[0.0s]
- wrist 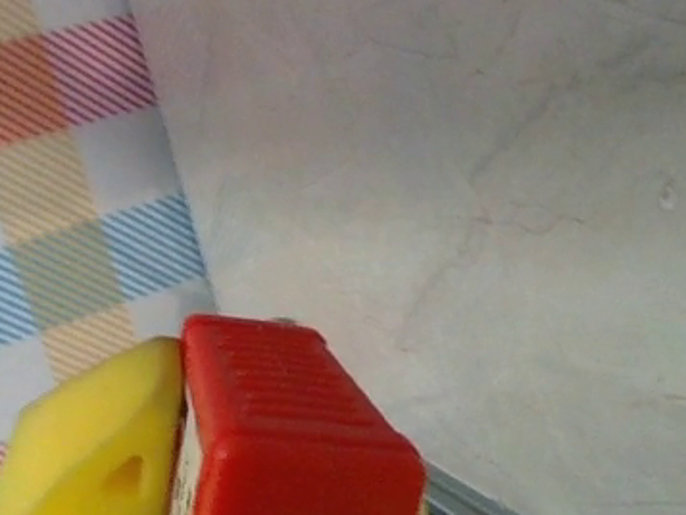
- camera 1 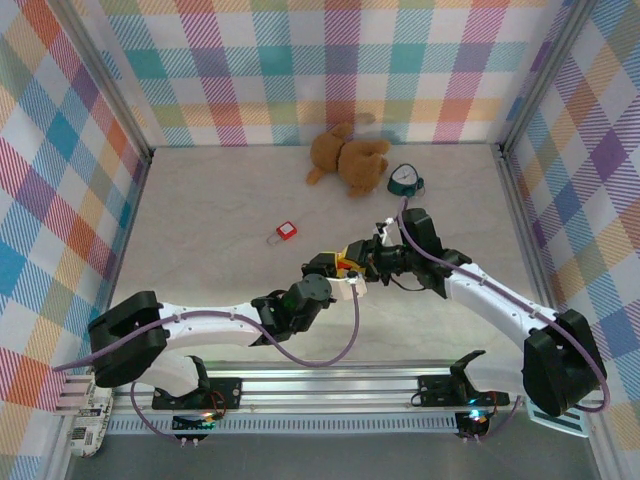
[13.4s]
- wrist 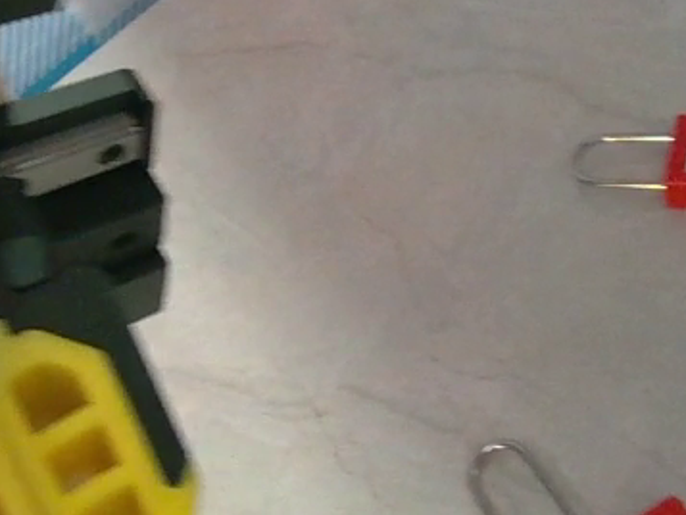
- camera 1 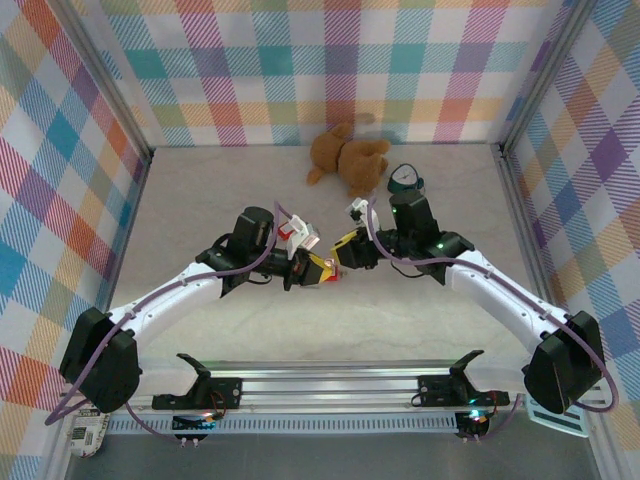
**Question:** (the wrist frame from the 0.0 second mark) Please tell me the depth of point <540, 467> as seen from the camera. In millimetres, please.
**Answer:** 342

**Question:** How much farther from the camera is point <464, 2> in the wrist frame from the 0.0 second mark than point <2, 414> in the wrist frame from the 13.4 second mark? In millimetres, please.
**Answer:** 182

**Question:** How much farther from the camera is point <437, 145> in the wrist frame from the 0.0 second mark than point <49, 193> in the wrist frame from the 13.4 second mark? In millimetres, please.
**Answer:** 188

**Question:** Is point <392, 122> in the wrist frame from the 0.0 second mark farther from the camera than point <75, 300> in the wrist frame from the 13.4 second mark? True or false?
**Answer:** True.

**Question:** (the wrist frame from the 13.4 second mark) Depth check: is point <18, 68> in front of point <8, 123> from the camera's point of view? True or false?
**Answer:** False.

